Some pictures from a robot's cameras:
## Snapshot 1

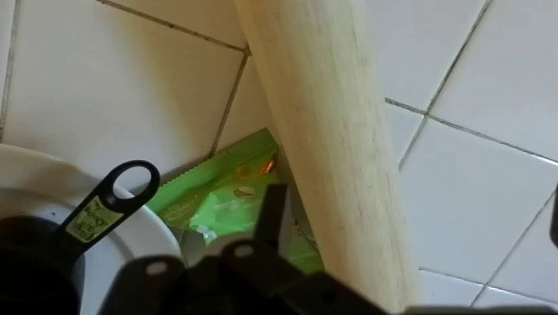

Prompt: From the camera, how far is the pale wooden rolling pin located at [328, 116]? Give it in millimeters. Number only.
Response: 224

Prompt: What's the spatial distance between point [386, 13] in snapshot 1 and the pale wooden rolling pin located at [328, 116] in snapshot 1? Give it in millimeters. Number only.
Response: 73

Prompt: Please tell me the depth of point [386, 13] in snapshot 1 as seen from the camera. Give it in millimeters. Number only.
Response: 254

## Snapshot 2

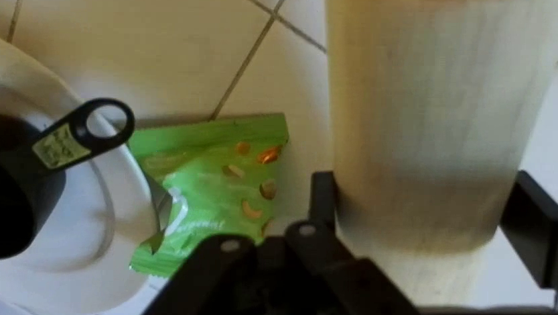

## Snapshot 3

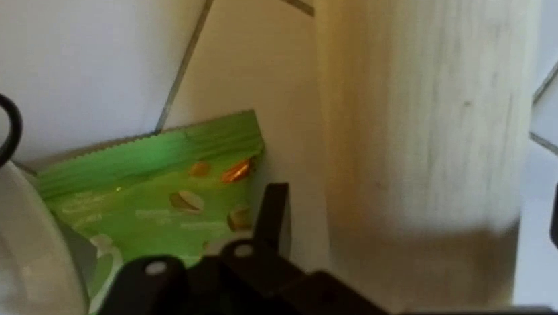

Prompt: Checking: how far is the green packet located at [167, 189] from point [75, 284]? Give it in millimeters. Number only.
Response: 56

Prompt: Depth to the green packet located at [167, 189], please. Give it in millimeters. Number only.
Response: 182

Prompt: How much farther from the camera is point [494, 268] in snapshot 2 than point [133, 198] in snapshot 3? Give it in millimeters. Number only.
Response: 81

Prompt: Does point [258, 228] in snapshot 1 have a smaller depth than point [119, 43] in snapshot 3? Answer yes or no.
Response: Yes.

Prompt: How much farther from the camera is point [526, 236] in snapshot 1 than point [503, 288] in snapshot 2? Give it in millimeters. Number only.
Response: 63

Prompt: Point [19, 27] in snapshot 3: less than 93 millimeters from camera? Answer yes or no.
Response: No.

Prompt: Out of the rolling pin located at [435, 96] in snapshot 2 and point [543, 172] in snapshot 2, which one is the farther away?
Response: point [543, 172] in snapshot 2

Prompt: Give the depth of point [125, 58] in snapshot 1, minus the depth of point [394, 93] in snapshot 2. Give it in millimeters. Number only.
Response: 159

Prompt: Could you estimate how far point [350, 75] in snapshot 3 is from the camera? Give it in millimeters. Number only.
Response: 120

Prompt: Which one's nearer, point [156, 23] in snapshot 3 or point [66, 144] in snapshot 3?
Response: point [156, 23] in snapshot 3

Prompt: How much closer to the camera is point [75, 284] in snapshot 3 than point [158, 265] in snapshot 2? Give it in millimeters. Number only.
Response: 82

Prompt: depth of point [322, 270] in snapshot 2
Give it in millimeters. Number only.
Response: 100

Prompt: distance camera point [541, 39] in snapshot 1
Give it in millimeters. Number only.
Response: 259

